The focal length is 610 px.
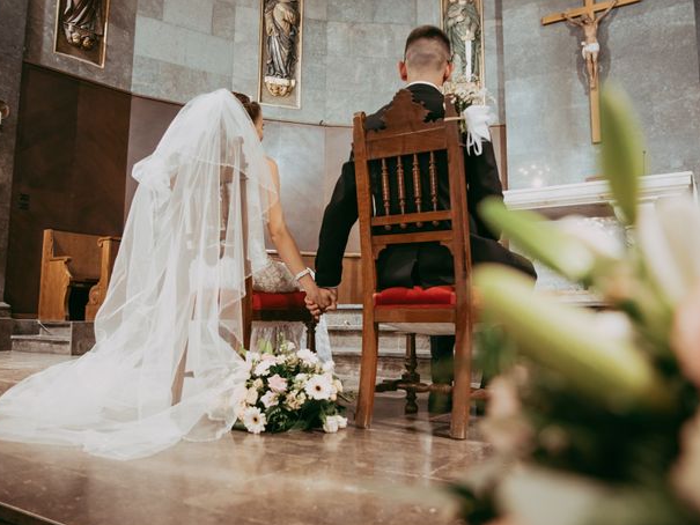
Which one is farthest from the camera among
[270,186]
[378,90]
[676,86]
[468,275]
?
[378,90]

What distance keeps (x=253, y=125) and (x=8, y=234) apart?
5729mm

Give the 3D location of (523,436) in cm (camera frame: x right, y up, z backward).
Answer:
(11, -11, -40)

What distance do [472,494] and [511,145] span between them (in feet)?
27.5

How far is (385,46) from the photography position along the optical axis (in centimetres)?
1005

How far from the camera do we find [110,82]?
867cm

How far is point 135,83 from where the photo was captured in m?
8.91

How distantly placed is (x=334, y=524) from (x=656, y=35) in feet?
26.3

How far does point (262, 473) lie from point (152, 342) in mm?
1071

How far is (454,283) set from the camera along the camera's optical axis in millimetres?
2604

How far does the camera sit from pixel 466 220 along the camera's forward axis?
249cm

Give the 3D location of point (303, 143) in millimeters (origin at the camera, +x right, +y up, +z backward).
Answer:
(-738, 1893, -9664)

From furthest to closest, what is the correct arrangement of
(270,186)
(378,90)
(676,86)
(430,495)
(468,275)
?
(378,90), (676,86), (270,186), (468,275), (430,495)

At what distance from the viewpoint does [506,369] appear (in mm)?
419

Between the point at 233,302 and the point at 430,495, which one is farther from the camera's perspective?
the point at 233,302

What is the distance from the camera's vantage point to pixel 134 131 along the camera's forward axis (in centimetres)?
891

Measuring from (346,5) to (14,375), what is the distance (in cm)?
805

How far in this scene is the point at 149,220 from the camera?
2.88 meters

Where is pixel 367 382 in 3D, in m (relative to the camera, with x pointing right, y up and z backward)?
(0.07, -0.51, -2.61)

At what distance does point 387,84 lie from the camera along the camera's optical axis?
996cm

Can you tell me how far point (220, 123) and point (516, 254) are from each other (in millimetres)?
1537

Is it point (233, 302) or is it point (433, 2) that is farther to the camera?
point (433, 2)

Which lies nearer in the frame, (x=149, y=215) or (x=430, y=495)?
(x=430, y=495)
